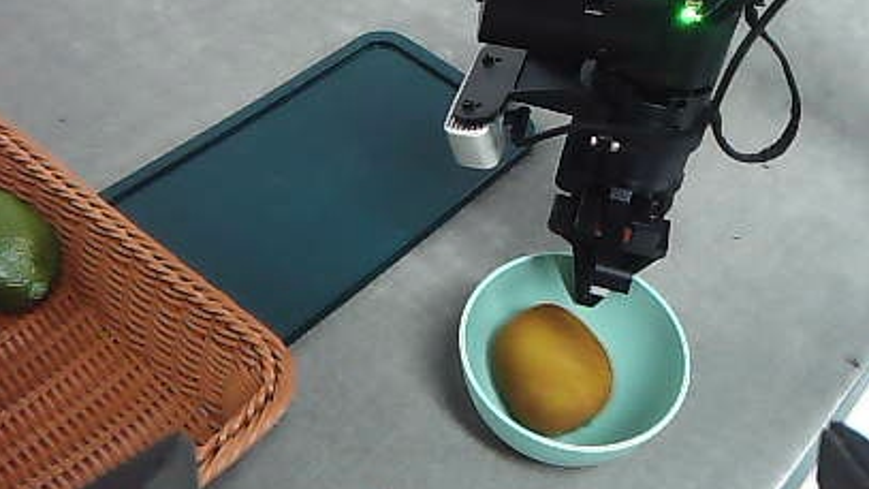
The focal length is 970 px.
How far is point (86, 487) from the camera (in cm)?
10.5
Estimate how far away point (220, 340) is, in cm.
48.1
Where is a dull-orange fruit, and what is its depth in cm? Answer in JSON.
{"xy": [554, 366], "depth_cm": 50.2}
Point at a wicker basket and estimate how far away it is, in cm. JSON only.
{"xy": [71, 391], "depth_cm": 50.5}
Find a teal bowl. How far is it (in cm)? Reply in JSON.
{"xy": [650, 396], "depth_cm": 50.9}
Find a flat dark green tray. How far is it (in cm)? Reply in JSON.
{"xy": [306, 169], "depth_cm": 63.1}
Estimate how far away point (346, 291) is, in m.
0.571
